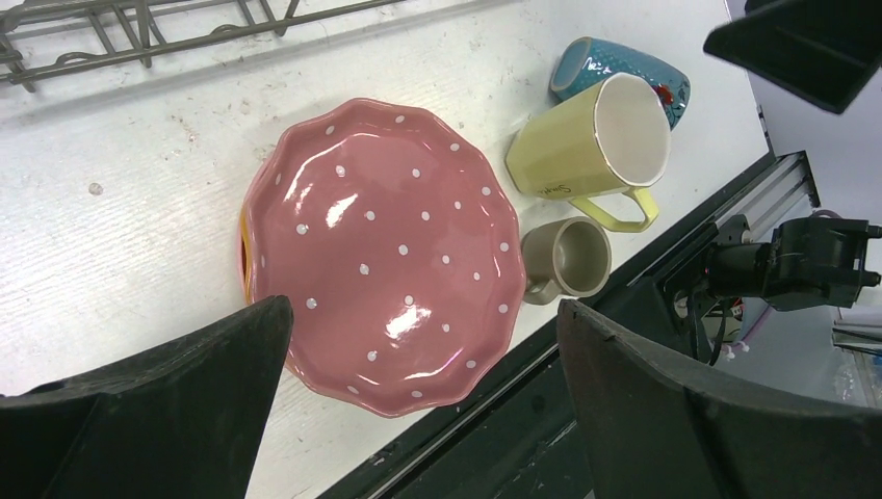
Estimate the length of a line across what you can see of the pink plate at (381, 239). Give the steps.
Actual size: about 19.1 cm
Edges: (308, 120), (457, 400)
Size in pixels = sqrt((457 - 308)^2 + (400 - 120)^2) = 317 px
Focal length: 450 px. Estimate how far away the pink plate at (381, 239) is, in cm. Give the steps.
Depth = focal length * actual size / size in pixels = 450 * 19.1 / 317 = 27.1 cm
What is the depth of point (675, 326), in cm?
50.5
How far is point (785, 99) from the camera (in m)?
0.651
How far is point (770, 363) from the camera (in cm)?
60.3
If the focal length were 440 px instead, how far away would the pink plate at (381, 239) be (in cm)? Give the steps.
Depth = focal length * actual size / size in pixels = 440 * 19.1 / 317 = 26.5 cm
